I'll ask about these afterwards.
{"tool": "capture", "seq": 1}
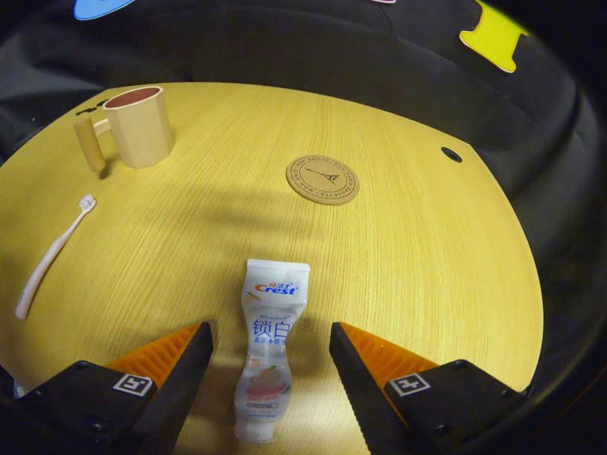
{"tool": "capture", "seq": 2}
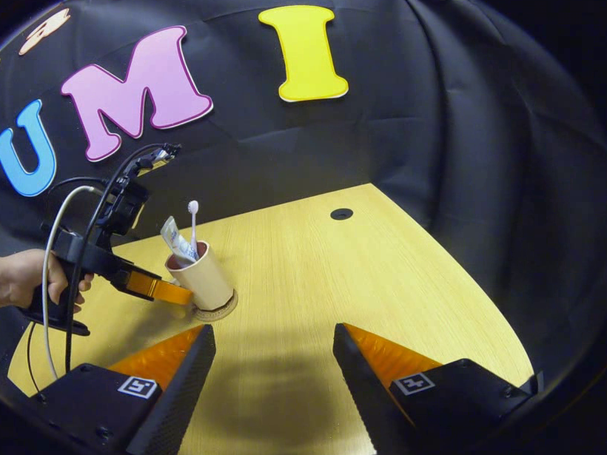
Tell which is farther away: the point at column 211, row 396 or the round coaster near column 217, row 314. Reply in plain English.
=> Of the point at column 211, row 396 and the round coaster near column 217, row 314, the one with the larger depth is the round coaster near column 217, row 314.
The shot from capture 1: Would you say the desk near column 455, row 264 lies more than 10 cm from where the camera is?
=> Yes
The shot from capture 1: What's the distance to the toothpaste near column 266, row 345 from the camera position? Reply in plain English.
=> The camera is separated from the toothpaste near column 266, row 345 by 13.6 cm.
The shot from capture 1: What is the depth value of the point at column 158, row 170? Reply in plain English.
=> Seen from the camera, the point at column 158, row 170 lies at a depth of 24.3 cm.
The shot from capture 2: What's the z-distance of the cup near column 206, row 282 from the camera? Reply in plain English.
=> The cup near column 206, row 282 has a depth from the camera of 32.0 cm.
